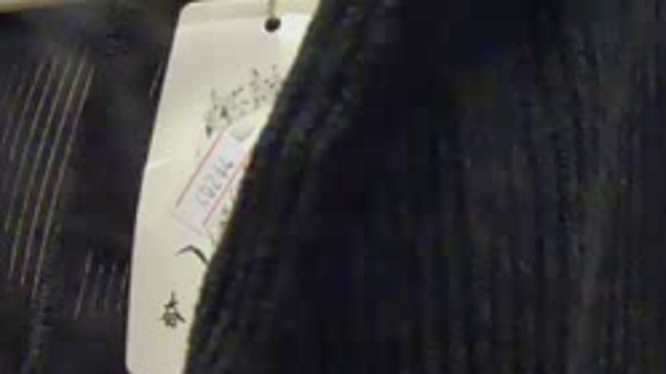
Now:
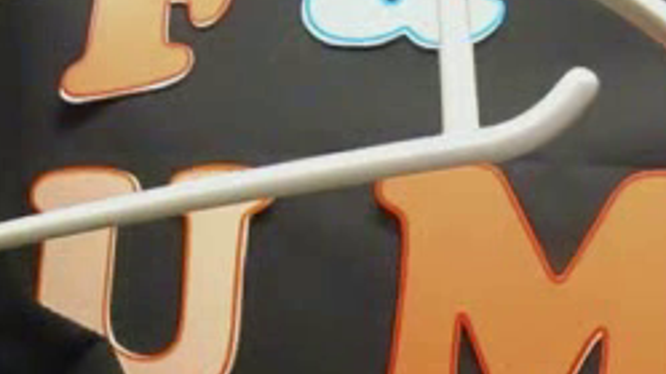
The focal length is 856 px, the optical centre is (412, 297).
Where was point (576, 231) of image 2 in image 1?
hidden
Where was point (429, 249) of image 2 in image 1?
hidden
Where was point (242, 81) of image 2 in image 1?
out of view
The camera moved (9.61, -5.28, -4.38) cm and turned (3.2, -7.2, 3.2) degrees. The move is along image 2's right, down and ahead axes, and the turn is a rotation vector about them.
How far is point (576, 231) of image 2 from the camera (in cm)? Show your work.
Match in image 1: hidden, so can't triangulate
Depth by eye ≈ 87.7 cm
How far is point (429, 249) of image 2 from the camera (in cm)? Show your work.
Match in image 1: hidden, so can't triangulate
Depth by eye ≈ 90.5 cm
